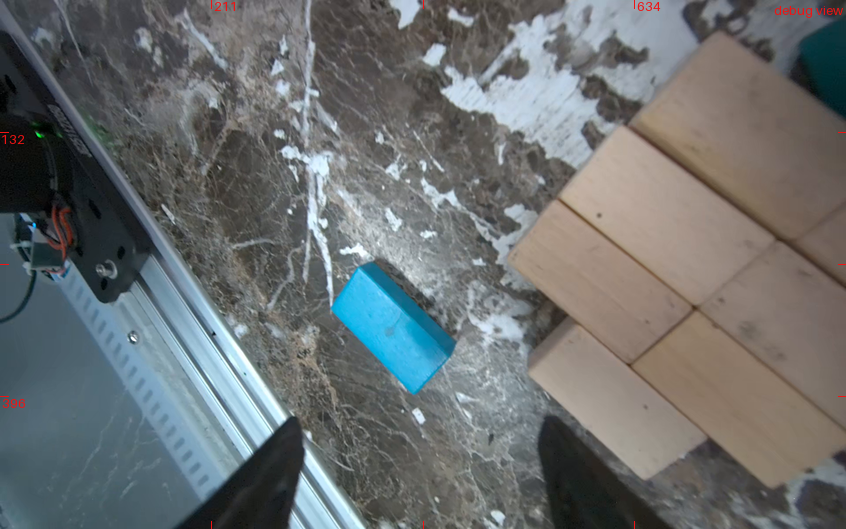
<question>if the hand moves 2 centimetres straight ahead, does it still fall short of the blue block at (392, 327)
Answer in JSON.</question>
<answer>{"value": true}</answer>
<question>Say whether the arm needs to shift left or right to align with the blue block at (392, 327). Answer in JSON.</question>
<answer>{"value": "left"}</answer>
